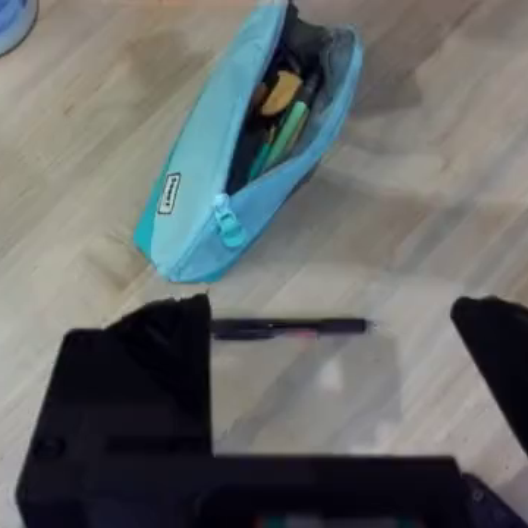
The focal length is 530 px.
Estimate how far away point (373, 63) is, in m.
0.466
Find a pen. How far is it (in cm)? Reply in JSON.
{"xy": [231, 329], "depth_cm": 42.1}
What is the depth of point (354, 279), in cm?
43.6
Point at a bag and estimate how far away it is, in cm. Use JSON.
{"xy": [210, 210], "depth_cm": 34.8}
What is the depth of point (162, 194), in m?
0.407
